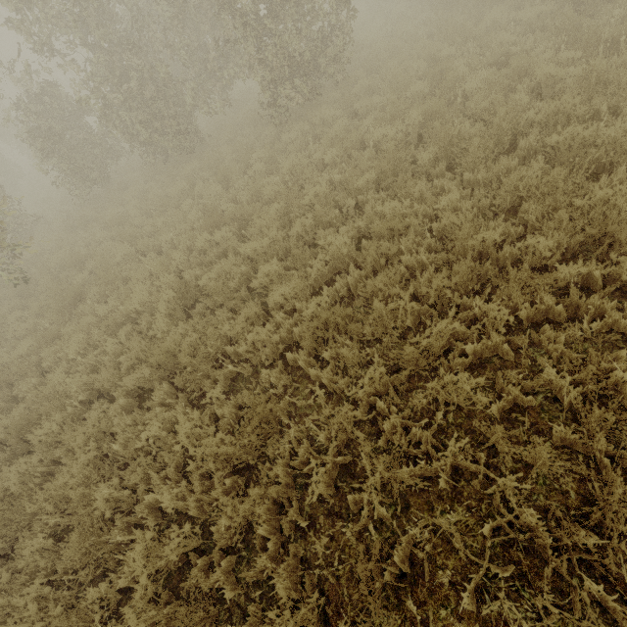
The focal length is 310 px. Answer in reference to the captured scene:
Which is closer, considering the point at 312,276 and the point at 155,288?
the point at 312,276

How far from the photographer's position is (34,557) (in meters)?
4.08

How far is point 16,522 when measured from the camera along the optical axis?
480 cm

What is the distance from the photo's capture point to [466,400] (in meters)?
3.35

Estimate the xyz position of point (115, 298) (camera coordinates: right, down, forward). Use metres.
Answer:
(-4.71, -0.36, 7.44)

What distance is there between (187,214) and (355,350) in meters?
7.27

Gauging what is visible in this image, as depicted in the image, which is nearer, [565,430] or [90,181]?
[565,430]

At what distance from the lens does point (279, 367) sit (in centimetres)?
464

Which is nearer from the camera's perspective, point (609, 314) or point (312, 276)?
point (609, 314)

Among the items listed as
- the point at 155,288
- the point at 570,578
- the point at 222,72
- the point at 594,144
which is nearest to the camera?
the point at 570,578

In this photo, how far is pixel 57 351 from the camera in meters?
7.18

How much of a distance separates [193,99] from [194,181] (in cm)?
292

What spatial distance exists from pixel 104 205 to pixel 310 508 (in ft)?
49.6

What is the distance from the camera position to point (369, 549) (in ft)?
10.2

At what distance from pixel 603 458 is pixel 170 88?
1523cm

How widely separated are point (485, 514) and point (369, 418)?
143cm

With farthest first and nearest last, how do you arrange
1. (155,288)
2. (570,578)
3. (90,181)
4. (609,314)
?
1. (90,181)
2. (155,288)
3. (609,314)
4. (570,578)

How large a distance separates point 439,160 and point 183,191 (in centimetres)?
770

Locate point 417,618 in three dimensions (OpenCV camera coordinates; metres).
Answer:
(0.86, 2.52, 2.58)

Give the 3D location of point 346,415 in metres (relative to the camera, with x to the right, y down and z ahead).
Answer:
(0.36, 1.12, 3.43)

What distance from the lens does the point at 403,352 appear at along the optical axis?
140 inches

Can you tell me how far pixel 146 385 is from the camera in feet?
17.8

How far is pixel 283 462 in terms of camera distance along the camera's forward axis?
3.79 m
